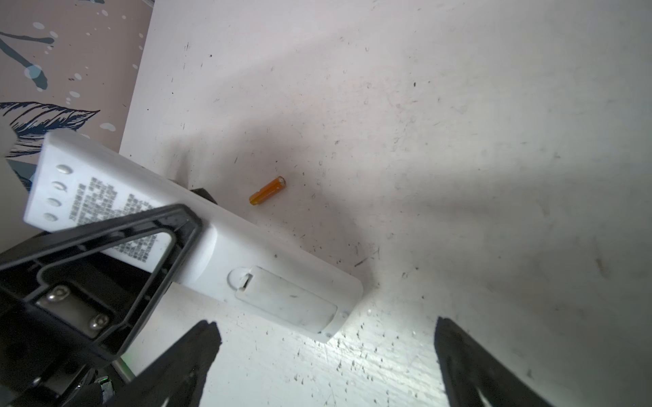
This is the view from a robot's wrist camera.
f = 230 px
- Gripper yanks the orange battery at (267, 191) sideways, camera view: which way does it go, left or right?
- right
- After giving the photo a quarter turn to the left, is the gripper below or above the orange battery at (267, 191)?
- above
